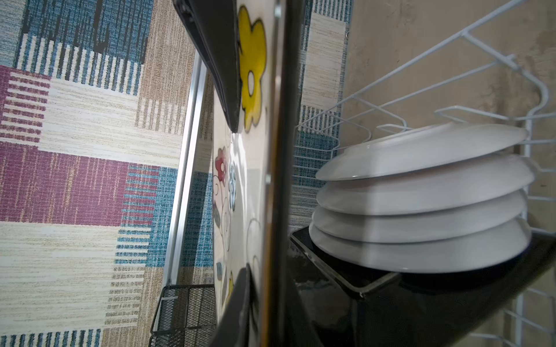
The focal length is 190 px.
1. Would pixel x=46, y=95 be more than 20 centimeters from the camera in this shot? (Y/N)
Y
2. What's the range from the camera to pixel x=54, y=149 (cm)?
Roughly 39.5 centimeters
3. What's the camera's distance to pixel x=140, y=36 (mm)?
Roughly 446 millimeters
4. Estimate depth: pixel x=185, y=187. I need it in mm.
Roughly 421 millimeters
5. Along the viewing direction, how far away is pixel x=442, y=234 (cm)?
Roughly 14.1 centimeters
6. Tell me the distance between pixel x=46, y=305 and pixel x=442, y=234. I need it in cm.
Roughly 65.7 centimeters
